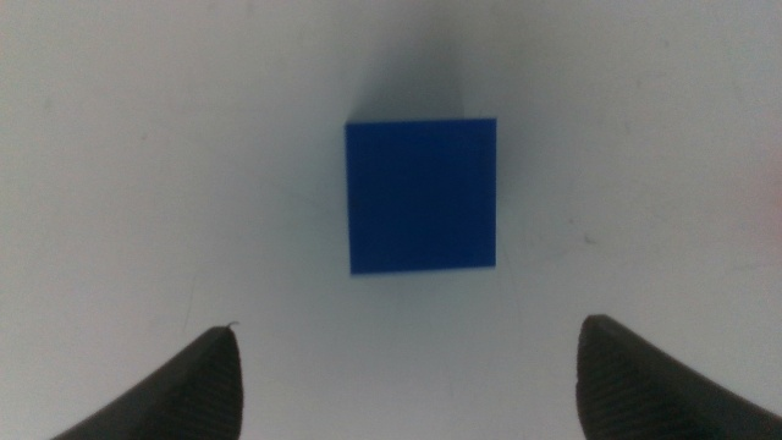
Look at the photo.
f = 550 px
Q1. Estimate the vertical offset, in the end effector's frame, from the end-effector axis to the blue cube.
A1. Go 12 mm up.

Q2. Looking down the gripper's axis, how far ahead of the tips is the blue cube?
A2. Roughly 78 mm.

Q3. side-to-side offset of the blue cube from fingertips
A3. From here, 7 mm right.

